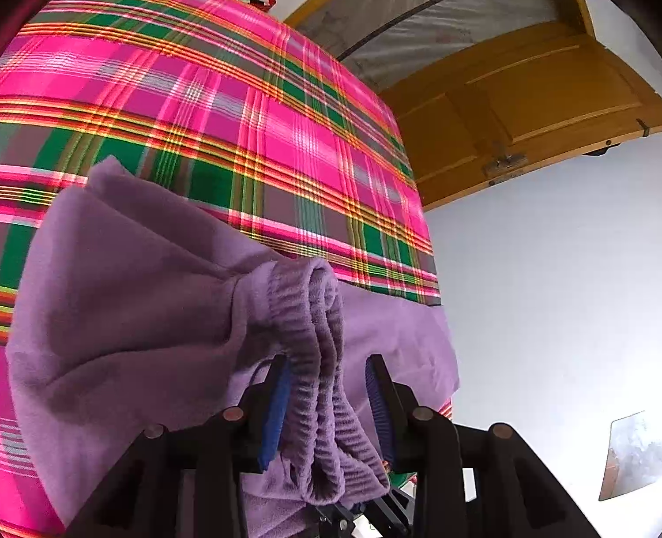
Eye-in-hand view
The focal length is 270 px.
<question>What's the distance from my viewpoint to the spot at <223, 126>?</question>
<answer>8.1 in.</answer>
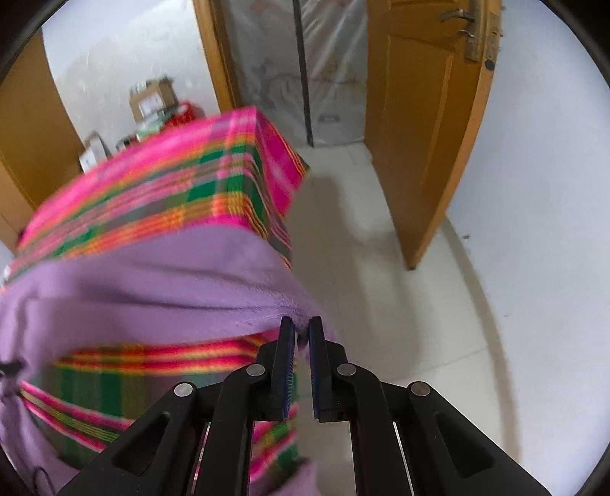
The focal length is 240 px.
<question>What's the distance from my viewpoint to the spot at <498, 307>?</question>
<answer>25.7 in.</answer>
